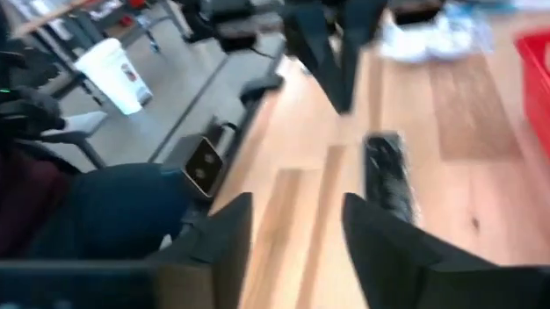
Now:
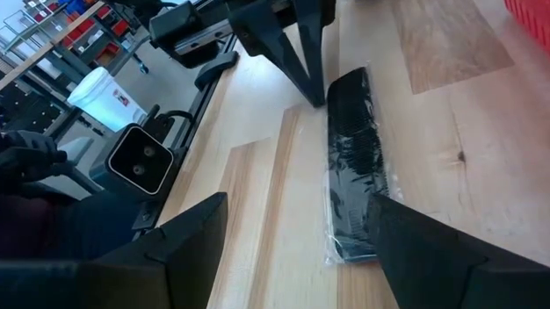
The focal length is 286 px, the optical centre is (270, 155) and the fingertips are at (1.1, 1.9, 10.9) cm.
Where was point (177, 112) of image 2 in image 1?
[227, 123]
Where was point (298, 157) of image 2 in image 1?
[340, 194]
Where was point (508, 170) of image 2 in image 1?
[510, 244]
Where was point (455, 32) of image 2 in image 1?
[481, 117]
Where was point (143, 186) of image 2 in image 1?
[203, 189]
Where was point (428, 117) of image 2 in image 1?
[452, 183]
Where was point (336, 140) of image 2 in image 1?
[374, 189]
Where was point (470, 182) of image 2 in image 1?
[480, 244]
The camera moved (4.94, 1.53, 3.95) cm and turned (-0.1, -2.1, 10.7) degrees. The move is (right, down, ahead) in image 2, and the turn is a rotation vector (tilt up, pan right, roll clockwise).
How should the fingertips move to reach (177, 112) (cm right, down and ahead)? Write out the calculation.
Same point in image 1: (227, 123)
Lens distortion: small
With the camera's turn undone = (227, 123) rotated by (0.1, 2.1, -10.7) degrees = (232, 130)
Disparity in x = 232 - 177 = 55 px
Pixels from centre = 232 - 270 = -38 px
Depth = (focal length * move right - pixels from centre * move ahead) / disparity = (286 * 4.94 - (-38) * 3.95) / 55 = (1412.84 - (-150.1)) / 55 = 1562.94 / 55 = 28.4 cm
Right of the camera = (x - centre x) * depth / focal length = (177 - 270) * 28.4 / 286 = -9.2 cm
Down from the camera = (y - centre y) * depth / focal length = (112 - 155) * 28.4 / 286 = -4.3 cm
Offset = (right, down, depth) - fingertips = (-9.2, -4.3, 28.4) - (1.1, 1.9, 10.9) = (-10.3, -6.2, 17.5) cm
Would the fingertips close on that exact spot? no
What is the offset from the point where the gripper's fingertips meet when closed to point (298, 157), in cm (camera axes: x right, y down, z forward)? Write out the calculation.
Same point in image 1: (340, 194)
Lens distortion: small
With the camera's turn undone = (340, 194) rotated by (0.1, 2.1, -10.7) degrees = (357, 179)
Disparity in x = 357 - 298 = 59 px
Pixels from centre = 357 - 270 = 87 px
Depth = (focal length * move right - pixels from centre * move ahead) / disparity = (286 * 4.94 - 87 * 3.95) / 59 = (1412.84 - 343.65) / 59 = 1069.19 / 59 = 18.1 cm
Right of the camera = (x - centre x) * depth / focal length = (298 - 270) * 18.1 / 286 = 1.8 cm
Down from the camera = (y - centre y) * depth / focal length = (157 - 155) * 18.1 / 286 = 0.1 cm
Offset = (right, down, depth) - fingertips = (1.8, 0.1, 18.1) - (1.1, 1.9, 10.9) = (0.7, -1.8, 7.2) cm
Would the fingertips close on that exact spot? no
